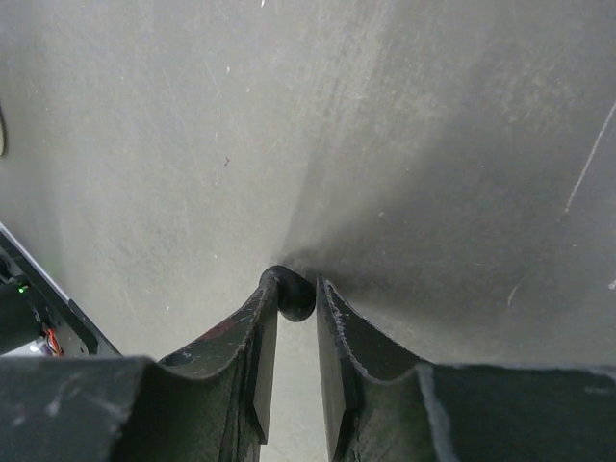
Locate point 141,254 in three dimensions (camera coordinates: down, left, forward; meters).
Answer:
(0.013, 0.104, 0.234)

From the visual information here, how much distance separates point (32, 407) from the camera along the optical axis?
3.1cm

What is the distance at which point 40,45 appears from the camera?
22.4cm

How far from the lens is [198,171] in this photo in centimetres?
17.5

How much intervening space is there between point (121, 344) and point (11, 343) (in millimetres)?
129

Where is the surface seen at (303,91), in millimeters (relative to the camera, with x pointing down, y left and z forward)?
(-49, 1, 128)

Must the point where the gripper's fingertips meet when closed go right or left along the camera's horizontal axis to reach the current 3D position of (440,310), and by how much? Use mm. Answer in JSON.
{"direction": "right", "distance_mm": 48}

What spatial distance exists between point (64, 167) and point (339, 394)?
26.7 centimetres

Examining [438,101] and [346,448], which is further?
[438,101]

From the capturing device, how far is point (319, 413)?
181 millimetres

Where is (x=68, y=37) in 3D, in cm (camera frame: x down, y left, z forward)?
(-10.7, 13.0, 20.3)

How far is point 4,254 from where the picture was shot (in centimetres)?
38.9

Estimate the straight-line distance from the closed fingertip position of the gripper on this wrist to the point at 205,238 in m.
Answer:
0.065

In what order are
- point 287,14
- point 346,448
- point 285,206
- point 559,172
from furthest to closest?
point 285,206, point 287,14, point 559,172, point 346,448

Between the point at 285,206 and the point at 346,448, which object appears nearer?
the point at 346,448

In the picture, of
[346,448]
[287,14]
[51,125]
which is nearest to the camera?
[346,448]

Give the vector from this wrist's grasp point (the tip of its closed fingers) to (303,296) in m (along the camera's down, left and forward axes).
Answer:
(0.005, -0.002, 0.004)

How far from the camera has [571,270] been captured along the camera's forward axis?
3.88 inches

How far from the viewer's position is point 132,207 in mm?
222

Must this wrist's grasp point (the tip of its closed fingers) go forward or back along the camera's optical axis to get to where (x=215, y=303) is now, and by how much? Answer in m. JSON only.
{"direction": "forward", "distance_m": 0.054}

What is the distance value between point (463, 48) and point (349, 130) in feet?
0.132

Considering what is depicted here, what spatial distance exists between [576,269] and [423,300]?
4.5 centimetres

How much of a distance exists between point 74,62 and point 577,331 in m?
0.261

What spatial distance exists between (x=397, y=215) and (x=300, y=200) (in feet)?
0.130

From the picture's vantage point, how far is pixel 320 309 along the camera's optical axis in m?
0.139

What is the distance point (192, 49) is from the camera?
0.500ft

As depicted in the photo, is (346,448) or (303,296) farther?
(303,296)
